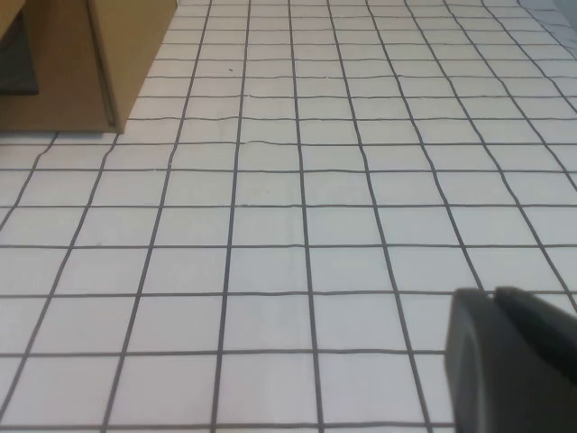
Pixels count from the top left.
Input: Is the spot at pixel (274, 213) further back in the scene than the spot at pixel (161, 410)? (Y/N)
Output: Y
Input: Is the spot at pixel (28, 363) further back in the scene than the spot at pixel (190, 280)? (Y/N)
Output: N
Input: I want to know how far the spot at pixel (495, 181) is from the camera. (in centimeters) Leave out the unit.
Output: 38.3
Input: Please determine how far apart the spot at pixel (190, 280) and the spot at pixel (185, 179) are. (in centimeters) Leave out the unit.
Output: 10.1
